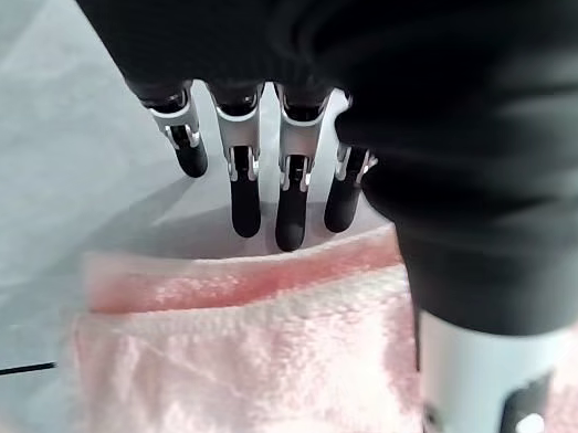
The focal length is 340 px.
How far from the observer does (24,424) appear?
24.7 centimetres

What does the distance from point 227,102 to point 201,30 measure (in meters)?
0.058

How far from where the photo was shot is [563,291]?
6.4cm

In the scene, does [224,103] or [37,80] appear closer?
[224,103]

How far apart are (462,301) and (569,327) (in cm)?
2.1

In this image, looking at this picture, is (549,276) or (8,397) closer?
(549,276)

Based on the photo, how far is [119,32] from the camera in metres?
0.074

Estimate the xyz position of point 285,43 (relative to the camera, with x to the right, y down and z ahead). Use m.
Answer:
(-0.001, -0.033, 0.068)

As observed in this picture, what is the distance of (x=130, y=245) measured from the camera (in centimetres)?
21.5

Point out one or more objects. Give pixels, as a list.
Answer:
- towel [250,386]

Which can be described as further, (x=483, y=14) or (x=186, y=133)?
(x=186, y=133)

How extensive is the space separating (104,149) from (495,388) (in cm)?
22.4

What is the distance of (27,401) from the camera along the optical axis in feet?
0.798

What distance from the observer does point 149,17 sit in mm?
69

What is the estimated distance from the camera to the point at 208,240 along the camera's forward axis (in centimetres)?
20.5

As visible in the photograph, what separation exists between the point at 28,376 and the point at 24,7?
0.245m

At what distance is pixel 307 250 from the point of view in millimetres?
164

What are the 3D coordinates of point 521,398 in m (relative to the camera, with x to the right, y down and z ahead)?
(0.053, 0.042, 0.079)
